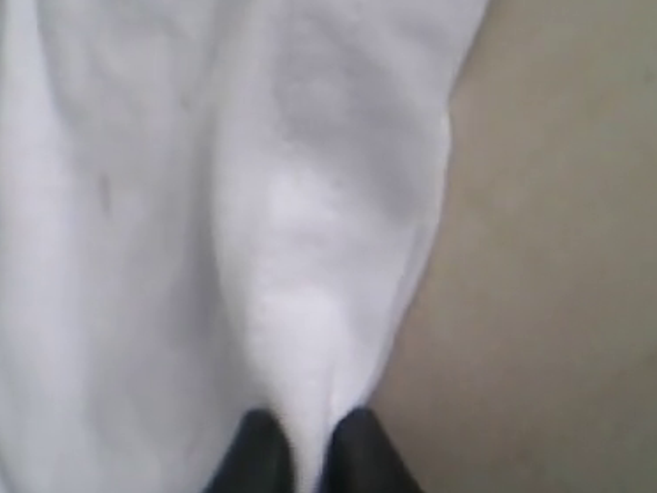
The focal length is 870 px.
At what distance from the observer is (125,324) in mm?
165

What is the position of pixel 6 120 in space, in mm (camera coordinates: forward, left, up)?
(179, 67, 26)

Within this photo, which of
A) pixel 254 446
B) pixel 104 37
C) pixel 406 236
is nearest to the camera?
pixel 254 446

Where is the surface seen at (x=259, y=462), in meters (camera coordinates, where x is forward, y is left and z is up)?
(0.098, 0.008, -0.024)

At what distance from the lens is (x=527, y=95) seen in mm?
119

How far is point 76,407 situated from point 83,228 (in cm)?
3.5

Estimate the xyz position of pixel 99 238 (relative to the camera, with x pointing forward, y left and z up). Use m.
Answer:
(0.170, 0.045, 0.002)

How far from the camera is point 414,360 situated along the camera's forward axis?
0.431 ft

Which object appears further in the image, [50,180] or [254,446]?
[50,180]

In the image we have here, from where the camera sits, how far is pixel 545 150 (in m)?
0.118

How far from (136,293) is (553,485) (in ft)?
0.276

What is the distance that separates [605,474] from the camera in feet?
0.369

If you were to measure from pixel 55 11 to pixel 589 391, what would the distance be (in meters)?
0.126

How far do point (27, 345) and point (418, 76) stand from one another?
9.8 cm

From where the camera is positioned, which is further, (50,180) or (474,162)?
(50,180)

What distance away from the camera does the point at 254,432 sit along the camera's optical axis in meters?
0.106

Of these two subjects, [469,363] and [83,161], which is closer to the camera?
[469,363]

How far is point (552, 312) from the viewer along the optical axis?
0.384ft

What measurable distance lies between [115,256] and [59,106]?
0.033 metres

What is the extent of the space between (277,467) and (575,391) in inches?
1.66

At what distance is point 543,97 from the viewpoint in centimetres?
11.8

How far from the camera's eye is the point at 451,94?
4.99 inches

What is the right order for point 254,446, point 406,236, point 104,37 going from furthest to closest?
point 104,37 → point 406,236 → point 254,446
